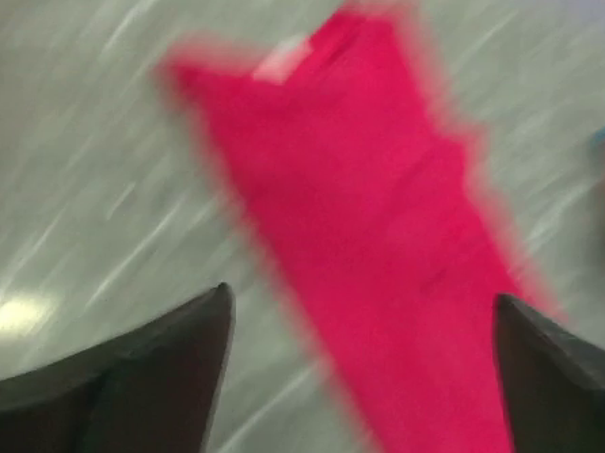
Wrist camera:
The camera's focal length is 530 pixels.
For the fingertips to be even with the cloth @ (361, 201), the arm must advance 0.22 metres.
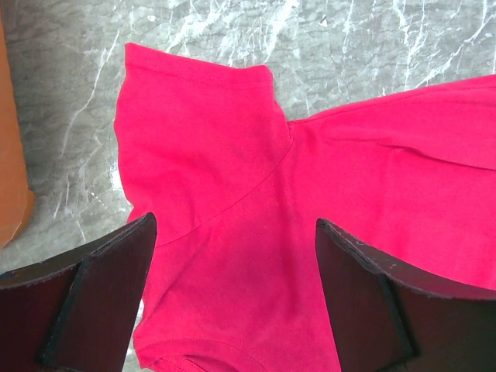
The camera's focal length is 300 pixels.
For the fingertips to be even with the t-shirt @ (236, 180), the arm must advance 0.11 metres.
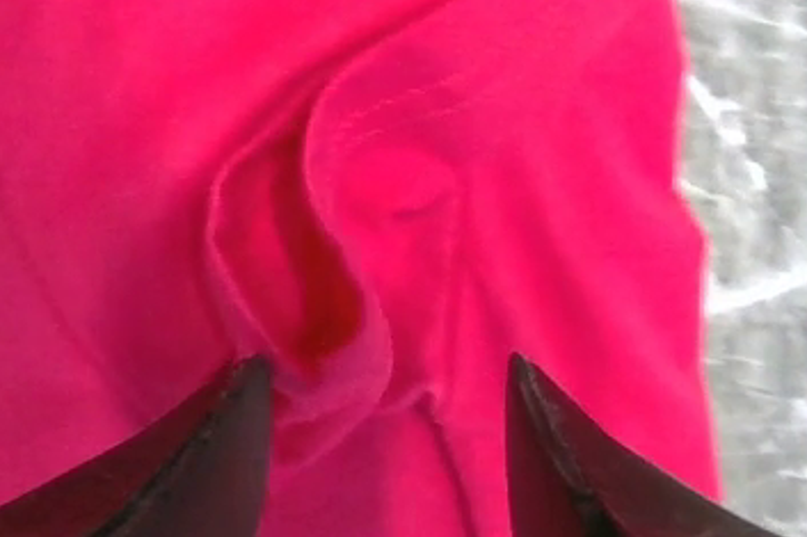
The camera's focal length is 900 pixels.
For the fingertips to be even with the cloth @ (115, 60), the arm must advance 0.05 metres.
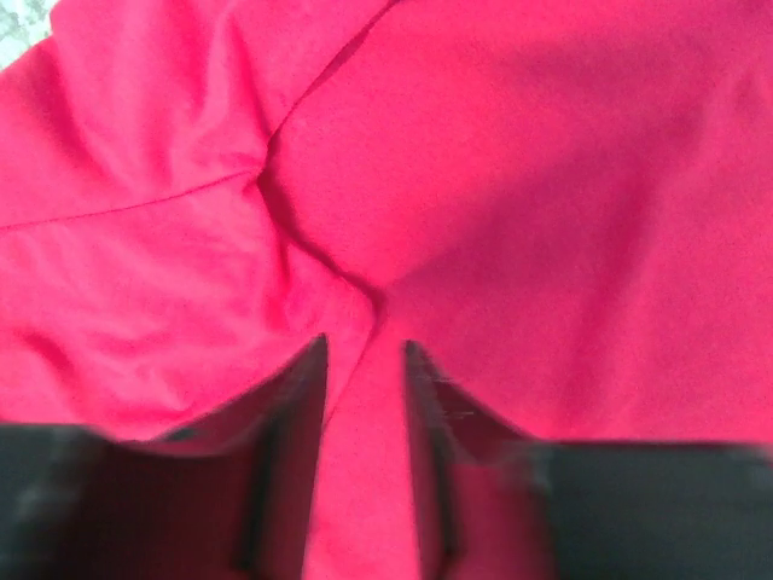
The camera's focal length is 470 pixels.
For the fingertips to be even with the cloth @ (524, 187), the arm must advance 0.05 metres.
